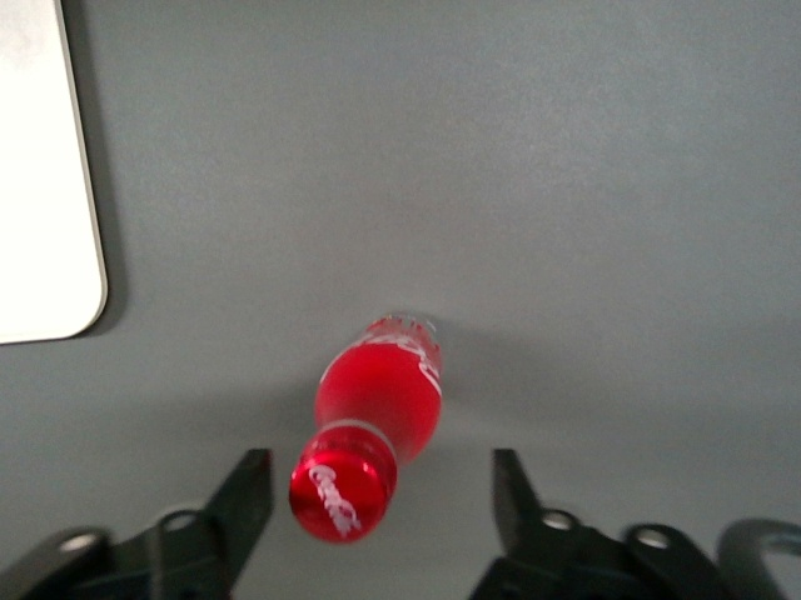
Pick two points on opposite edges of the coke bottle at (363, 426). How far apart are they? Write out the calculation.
Physical size ≈ 4.1 cm
Edges: (315, 412), (424, 445)
Size in pixels = √((424 - 315)² + (445 - 412)²) = 114 px
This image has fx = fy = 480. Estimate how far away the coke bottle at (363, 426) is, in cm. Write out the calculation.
Distance from the camera = focal length · physical size / size in pixels = 480 · 4.1 / 114 = 17.3 cm
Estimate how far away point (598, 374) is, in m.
0.297
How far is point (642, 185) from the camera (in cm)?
28.4
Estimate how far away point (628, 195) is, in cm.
28.5
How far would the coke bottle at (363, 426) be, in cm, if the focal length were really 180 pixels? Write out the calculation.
Distance from the camera = focal length · physical size / size in pixels = 180 · 4.1 / 114 = 6.5 cm
